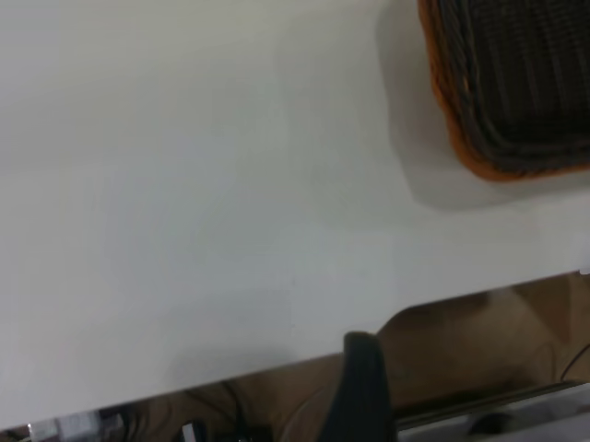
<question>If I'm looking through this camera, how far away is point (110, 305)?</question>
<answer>465 mm.</answer>
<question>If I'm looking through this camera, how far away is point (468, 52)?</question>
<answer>383 mm.</answer>
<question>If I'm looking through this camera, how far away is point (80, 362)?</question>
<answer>455 mm.</answer>
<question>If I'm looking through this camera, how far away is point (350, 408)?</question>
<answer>93 mm.</answer>
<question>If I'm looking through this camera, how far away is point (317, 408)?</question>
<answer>1162 mm.</answer>
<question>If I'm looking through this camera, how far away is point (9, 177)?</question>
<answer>481 mm.</answer>
